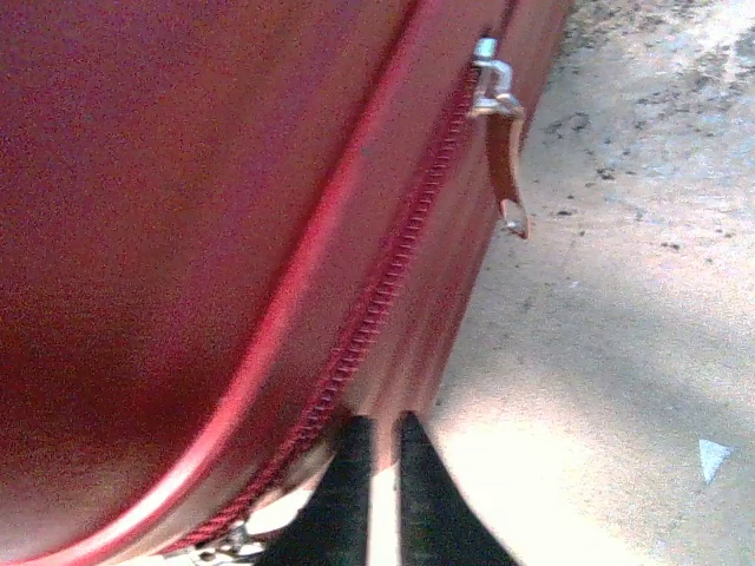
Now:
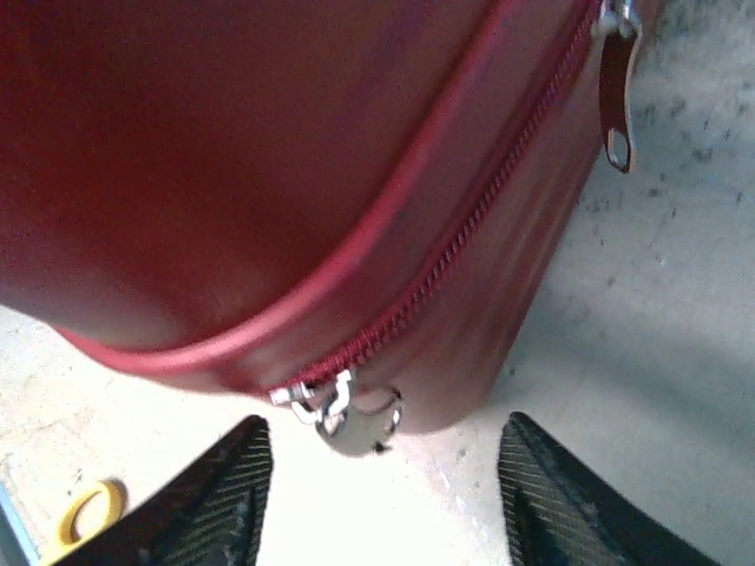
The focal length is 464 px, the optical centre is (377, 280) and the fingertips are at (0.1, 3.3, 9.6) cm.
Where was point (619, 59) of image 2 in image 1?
[502, 135]
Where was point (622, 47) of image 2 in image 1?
[502, 124]
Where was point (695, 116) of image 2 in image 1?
[597, 132]
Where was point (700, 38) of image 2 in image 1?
[599, 52]
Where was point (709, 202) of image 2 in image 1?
[613, 221]
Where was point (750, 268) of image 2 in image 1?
[651, 287]
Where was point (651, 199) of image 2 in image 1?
[561, 220]
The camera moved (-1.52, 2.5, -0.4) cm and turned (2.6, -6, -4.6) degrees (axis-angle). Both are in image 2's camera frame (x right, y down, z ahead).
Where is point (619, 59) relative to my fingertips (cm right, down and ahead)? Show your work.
Same point in image 1: (502, 135)
Lens distortion: small
With the camera's turn undone = (502, 135) rotated by (-2.6, 6, 4.6) degrees = (565, 166)
Shift in y = 166 - 59 = 107 px
Pixels from centre = 166 - 280 = -114 px
Depth = (focal length × move down - pixels from centre × move ahead) / shift = (464 × 2.5 - (-114) × (-0.4)) / 107 = (1160 - 45.6) / 107 = 1114.4 / 107 = 10.4 cm
Right of the camera = (x - centre x) × depth / focal length = (619 - 377) × 10.4 / 464 = 5.4 cm
Down from the camera = (y - centre y) × depth / focal length = (59 - 280) × 10.4 / 464 = -5.0 cm
Offset = (right, down, depth) - fingertips = (5.4, -5.0, 10.4) - (0.1, 3.3, 9.6) = (5.3, -8.3, 0.8) cm
Is that point where the fingertips would close? no
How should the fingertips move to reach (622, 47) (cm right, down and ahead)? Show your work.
Same point in image 1: (502, 124)
Lens distortion: small
With the camera's turn undone = (502, 124) rotated by (-2.6, 6, 4.6) degrees = (565, 155)
Shift in y = 155 - 47 = 108 px
Pixels from centre = 155 - 280 = -125 px
Depth = (focal length × move down - pixels from centre × move ahead) / shift = (464 × 2.5 - (-125) × (-0.4)) / 108 = (1160 - 50) / 108 = 1110 / 108 = 10.3 cm
Right of the camera = (x - centre x) × depth / focal length = (622 - 377) × 10.3 / 464 = 5.4 cm
Down from the camera = (y - centre y) × depth / focal length = (47 - 280) × 10.3 / 464 = -5.2 cm
Offset = (right, down, depth) - fingertips = (5.4, -5.2, 10.3) - (0.1, 3.3, 9.6) = (5.3, -8.5, 0.7) cm
Is that point where the fingertips would close? no
